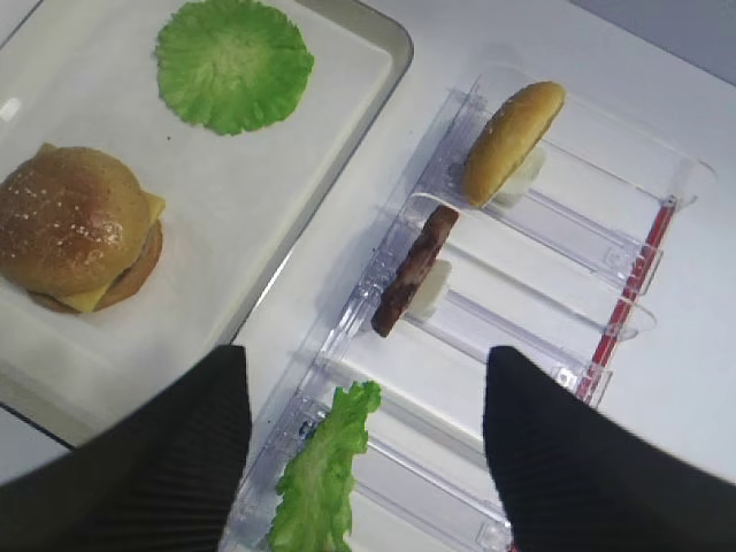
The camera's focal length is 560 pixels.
Query: i need the depth for the cheese slice at 83,301
Say it as you would aloud.
Result: Thirty-four centimetres
Query: real length of the seeded bun at 514,129? Say it as you would aloud.
Result: Eight centimetres
Query: Length of the straight line joining the cheese slice at 83,301 and the seeded bun at 514,129? Say it as you would aloud.
Result: Twenty-eight centimetres
